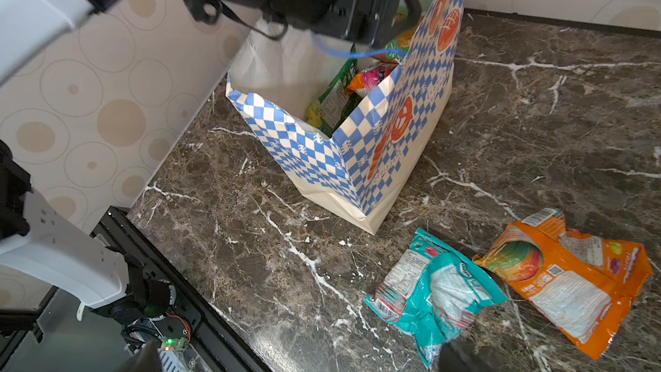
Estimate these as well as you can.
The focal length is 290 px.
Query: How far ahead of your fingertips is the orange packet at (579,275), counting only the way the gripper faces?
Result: 18.5 centimeters
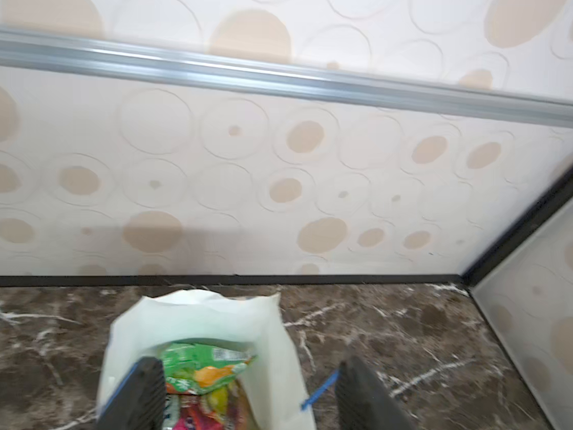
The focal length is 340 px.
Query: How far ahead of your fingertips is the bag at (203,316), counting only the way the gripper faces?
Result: 23.4 centimeters
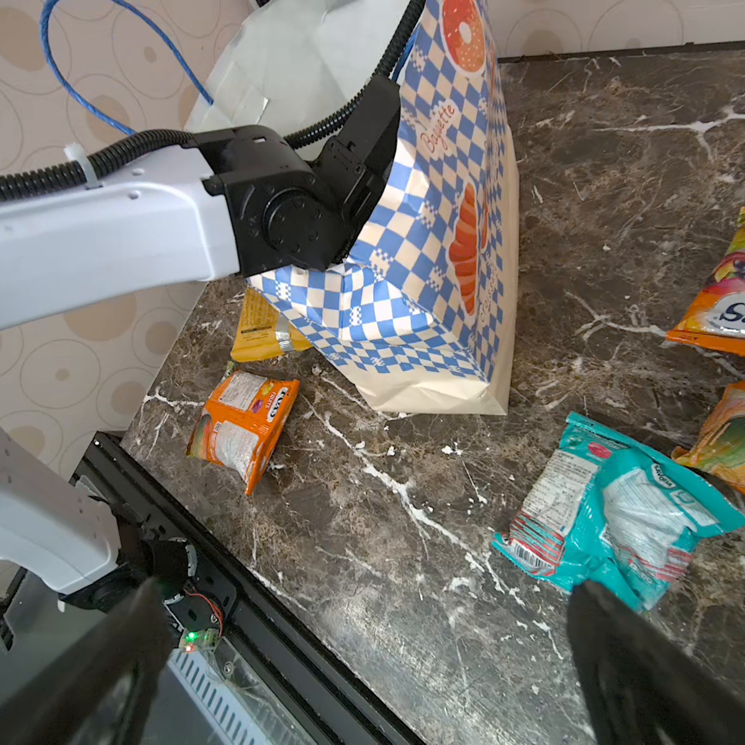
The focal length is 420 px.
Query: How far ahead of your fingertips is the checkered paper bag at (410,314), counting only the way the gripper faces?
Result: 17.9 centimeters
